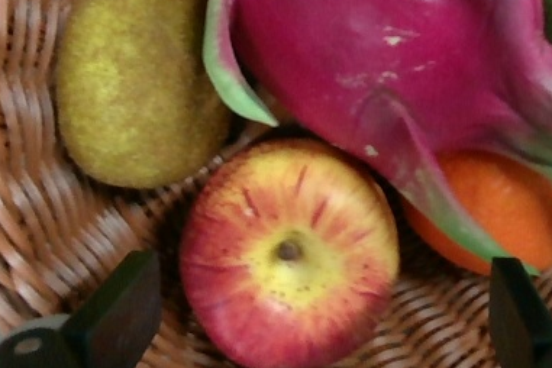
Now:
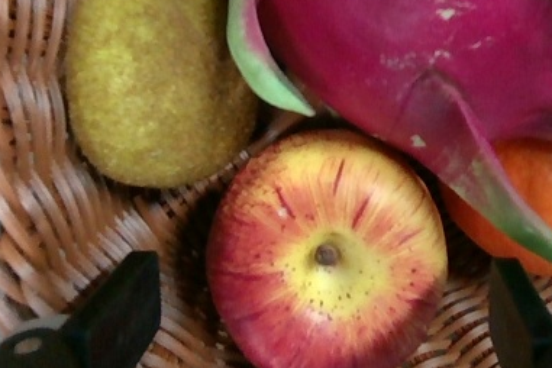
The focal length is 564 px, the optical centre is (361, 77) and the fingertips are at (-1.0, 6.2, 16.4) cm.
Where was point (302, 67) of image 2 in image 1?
[269, 82]
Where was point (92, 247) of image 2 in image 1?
[75, 241]
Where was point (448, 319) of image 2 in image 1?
[404, 315]
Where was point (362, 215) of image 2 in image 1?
[321, 215]
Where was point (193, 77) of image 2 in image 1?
[172, 89]
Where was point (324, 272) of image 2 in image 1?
[285, 266]
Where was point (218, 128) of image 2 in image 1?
[193, 135]
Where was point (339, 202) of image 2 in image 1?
[300, 203]
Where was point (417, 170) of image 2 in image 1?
[374, 175]
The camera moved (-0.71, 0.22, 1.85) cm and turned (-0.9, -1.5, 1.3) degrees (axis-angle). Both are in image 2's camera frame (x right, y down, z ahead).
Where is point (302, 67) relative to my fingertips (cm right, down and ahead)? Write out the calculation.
In image 1: (269, 82)
Lens distortion: small
Without the rotation = (269, 82) rotated by (0.9, 1.5, -1.3) degrees = (284, 75)
Shift in x = 284 - 302 = -18 px
Pixels from centre = 284 - 361 = -77 px
Depth = (focal length * move right - pixels from centre * move ahead) / shift = (564 * (-0.71) - (-77) * 1.85) / (-18) = (-400.44 - (-142.45)) / (-18) = -257.99 / (-18) = 14.3 cm
Right of the camera = (x - centre x) * depth / focal length = (302 - 361) * 14.3 / 564 = -1.5 cm
Down from the camera = (y - centre y) * depth / focal length = (67 - 77) * 14.3 / 564 = -0.3 cm
Offset = (right, down, depth) - fingertips = (-1.5, -0.3, 14.3) - (-1.0, 6.2, 16.4) = (-0.5, -6.5, -2.1) cm
Between the fingers? no
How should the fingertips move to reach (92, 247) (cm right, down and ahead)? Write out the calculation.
In image 1: (75, 241)
Lens distortion: small
Without the rotation = (75, 241) rotated by (0.9, 1.5, -1.3) degrees = (98, 236)
Shift in y = 236 - 247 = -11 px
Pixels from centre = 236 - 77 = 159 px
Depth = (focal length * move down - pixels from centre * move ahead) / shift = (564 * 0.22 - 159 * 1.85) / (-11) = (124.08 - 294.15) / (-11) = -170.07 / (-11) = 15.5 cm
Right of the camera = (x - centre x) * depth / focal length = (92 - 361) * 15.5 / 564 = -7.4 cm
Down from the camera = (y - centre y) * depth / focal length = (247 - 77) * 15.5 / 564 = 4.7 cm
Offset = (right, down, depth) - fingertips = (-7.4, 4.7, 15.5) - (-1.0, 6.2, 16.4) = (-6.4, -1.5, -0.9) cm
Between the fingers? no
